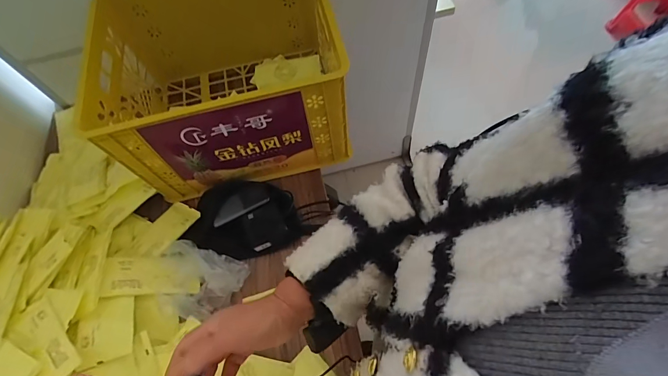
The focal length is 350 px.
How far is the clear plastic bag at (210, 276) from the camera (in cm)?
66.3
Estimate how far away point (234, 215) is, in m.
0.732
